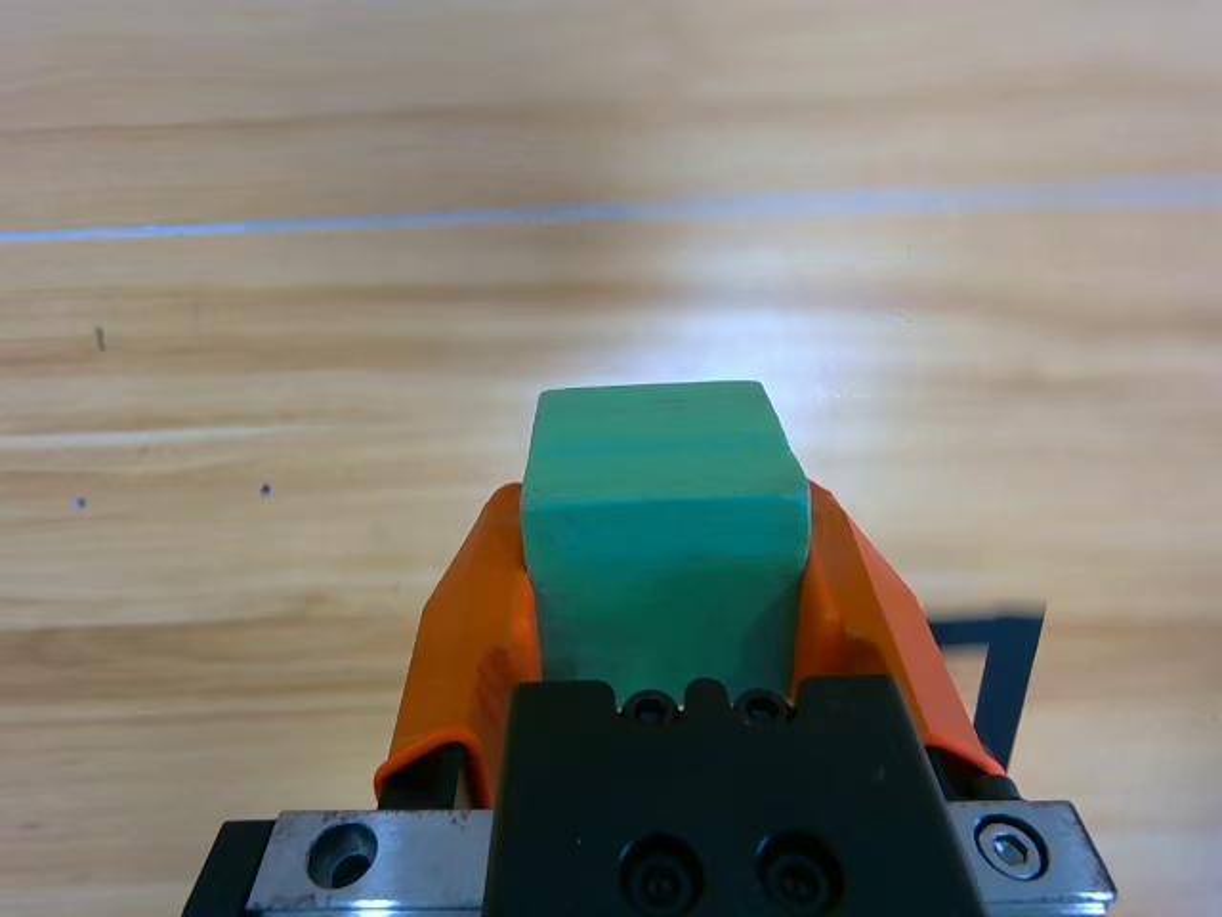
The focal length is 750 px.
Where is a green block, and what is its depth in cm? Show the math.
Pixel: (663, 491)
Endpoints: (525, 549), (809, 533)
Apparent size = sqrt((809 - 525)^2 + (549 - 533)^2) = 284 px
Real size: about 4.2 cm
Depth = focal length * real size / apparent size = 750 * 4.2 / 284 = 11.1 cm
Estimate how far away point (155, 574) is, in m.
0.278
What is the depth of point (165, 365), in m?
0.248
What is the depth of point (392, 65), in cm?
21.5
